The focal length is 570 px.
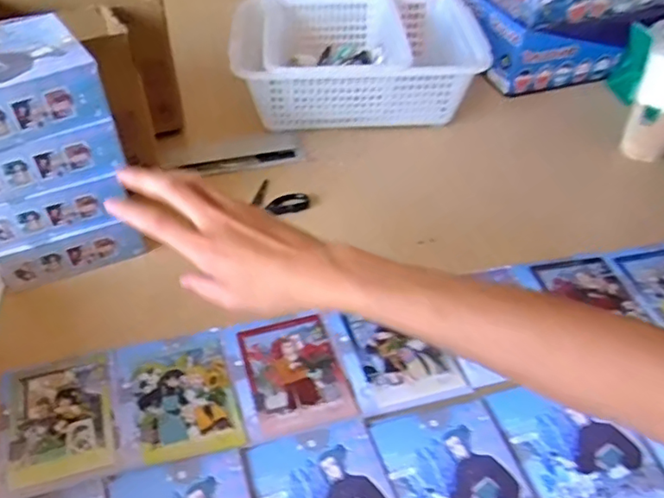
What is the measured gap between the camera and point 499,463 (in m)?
0.455

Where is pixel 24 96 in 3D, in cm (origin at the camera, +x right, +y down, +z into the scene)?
(-26.9, -13.0, 51.6)

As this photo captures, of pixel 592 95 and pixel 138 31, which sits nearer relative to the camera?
pixel 138 31

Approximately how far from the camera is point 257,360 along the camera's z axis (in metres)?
0.554

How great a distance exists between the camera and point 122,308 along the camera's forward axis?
631mm

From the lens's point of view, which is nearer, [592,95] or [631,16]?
[631,16]

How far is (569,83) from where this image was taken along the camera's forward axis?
0.928 m

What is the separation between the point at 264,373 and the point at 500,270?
0.287 m

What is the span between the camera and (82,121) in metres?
0.557

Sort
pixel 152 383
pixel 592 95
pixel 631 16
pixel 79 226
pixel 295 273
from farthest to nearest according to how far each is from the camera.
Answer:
pixel 592 95 > pixel 631 16 > pixel 79 226 > pixel 152 383 > pixel 295 273

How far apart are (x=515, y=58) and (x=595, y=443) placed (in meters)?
0.598

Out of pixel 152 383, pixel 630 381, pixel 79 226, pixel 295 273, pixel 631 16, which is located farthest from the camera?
pixel 631 16

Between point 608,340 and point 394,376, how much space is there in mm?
236

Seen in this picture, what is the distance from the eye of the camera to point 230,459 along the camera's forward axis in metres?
0.460

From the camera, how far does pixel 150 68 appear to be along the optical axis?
777mm

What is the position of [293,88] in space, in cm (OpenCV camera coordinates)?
(-5.2, -20.4, 78.5)

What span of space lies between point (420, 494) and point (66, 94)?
468 millimetres

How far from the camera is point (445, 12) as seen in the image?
0.911m

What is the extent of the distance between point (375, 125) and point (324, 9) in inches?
8.85

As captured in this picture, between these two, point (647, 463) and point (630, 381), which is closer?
point (630, 381)

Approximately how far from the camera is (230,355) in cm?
56.0

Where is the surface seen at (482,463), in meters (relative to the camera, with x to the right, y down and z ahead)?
(0.123, 0.177, 0.456)

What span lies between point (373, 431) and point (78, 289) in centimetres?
38.1
